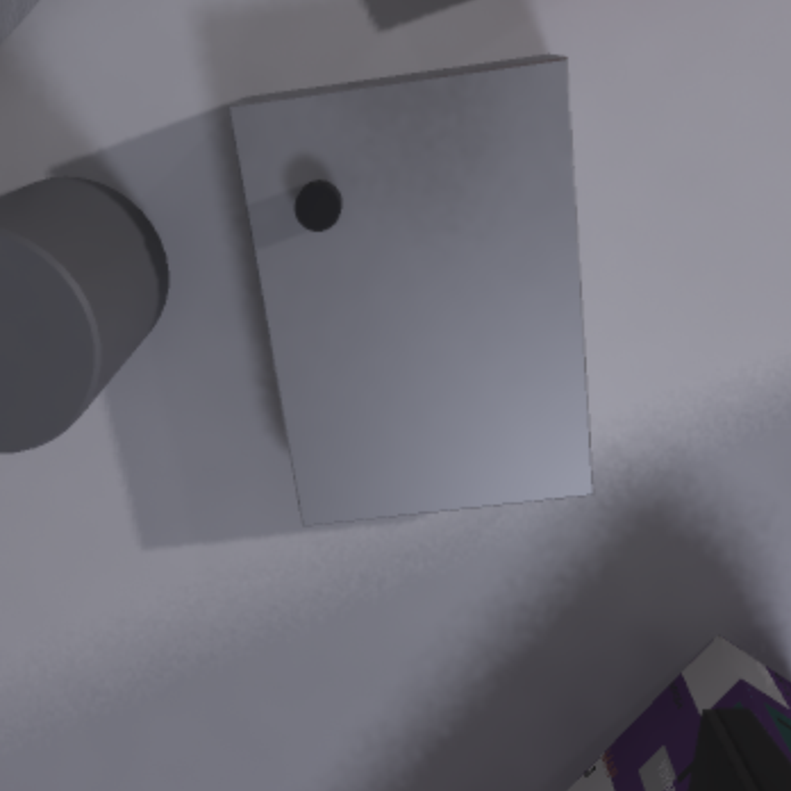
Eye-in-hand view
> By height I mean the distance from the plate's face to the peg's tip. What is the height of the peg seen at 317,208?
7 millimetres
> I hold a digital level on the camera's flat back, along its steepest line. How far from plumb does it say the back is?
70°
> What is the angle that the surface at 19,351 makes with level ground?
0°
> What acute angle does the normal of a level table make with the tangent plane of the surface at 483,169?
90°
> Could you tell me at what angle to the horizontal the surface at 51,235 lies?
90°
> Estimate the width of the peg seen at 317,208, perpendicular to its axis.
9 millimetres
